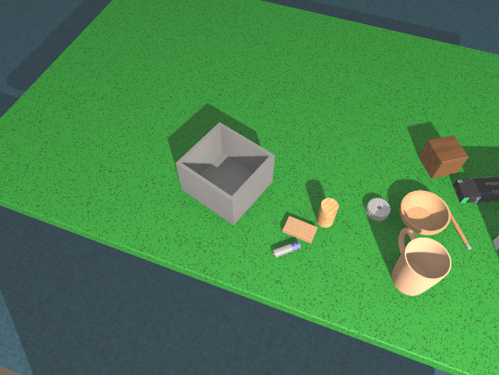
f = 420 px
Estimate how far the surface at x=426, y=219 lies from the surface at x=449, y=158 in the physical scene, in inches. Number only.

5.0

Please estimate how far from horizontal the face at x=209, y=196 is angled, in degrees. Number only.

90

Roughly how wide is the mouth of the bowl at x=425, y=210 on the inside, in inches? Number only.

3.2

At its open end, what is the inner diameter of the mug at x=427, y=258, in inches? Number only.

2.6

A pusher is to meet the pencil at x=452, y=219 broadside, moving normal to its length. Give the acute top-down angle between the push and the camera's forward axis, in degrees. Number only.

76

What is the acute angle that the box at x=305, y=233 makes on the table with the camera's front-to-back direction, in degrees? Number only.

66

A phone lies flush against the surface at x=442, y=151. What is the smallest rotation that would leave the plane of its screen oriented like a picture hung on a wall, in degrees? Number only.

90

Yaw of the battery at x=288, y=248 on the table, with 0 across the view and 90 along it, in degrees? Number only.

22

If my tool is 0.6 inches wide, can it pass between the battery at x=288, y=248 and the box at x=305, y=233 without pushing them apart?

No

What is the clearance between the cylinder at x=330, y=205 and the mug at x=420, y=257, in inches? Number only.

4.4

